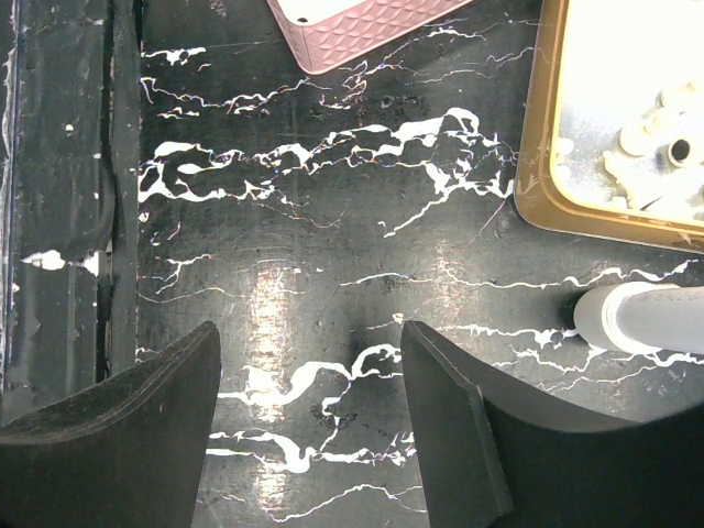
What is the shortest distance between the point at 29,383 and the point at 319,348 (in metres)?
0.191

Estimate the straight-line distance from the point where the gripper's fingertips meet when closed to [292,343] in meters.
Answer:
0.140

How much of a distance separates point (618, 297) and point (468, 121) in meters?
0.132

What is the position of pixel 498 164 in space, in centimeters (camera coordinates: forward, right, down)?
(29.0, 8.6, -5.9)

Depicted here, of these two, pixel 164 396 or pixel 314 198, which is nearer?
pixel 164 396

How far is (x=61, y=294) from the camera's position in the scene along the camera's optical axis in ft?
0.976

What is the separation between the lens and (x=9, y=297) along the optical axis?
29.6 cm

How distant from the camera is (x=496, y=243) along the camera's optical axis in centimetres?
28.4

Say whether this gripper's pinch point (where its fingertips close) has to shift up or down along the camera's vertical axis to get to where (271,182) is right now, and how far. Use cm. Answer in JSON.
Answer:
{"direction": "up", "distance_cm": 7.2}

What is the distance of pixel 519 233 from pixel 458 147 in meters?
0.062

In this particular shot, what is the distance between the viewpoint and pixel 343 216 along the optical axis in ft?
0.953

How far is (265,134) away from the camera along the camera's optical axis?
29.9 centimetres

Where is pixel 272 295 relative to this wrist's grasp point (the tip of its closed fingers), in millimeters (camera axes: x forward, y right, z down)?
(139, -36, -2)

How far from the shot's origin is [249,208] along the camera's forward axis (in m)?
0.294

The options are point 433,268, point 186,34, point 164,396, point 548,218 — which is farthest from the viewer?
point 186,34

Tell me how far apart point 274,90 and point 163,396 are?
9.96 inches

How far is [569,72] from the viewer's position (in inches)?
11.36

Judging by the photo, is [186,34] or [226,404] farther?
[186,34]

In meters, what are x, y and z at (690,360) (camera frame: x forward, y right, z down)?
(0.272, 0.184, 0.053)

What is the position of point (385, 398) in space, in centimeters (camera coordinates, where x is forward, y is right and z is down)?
(27.7, 1.9, 7.8)

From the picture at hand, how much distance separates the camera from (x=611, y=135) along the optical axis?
0.283 metres

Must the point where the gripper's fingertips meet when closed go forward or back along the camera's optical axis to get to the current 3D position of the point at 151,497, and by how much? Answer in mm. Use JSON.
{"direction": "back", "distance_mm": 66}

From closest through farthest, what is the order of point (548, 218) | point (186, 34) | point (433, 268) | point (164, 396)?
point (164, 396) → point (548, 218) → point (433, 268) → point (186, 34)

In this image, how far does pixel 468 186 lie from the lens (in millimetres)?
289

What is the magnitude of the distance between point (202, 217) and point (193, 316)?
6.2cm

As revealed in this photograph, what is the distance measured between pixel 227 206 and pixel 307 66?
0.101 m
